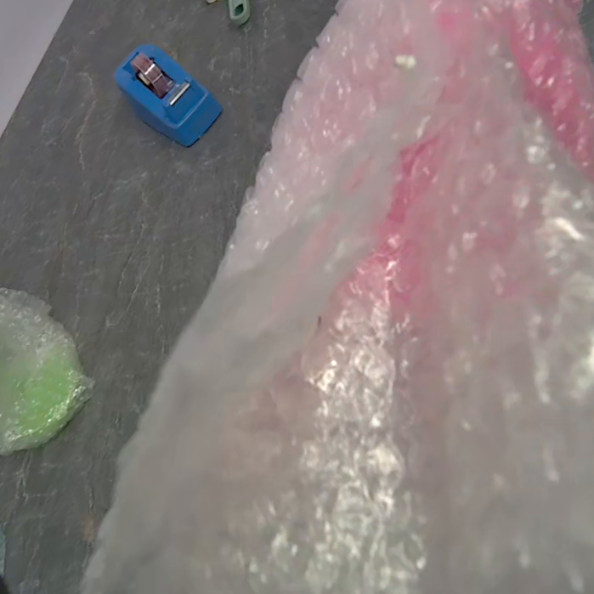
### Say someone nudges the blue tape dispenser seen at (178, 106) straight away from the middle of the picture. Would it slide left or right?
Left.

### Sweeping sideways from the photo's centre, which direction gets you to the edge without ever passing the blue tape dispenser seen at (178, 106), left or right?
Right.

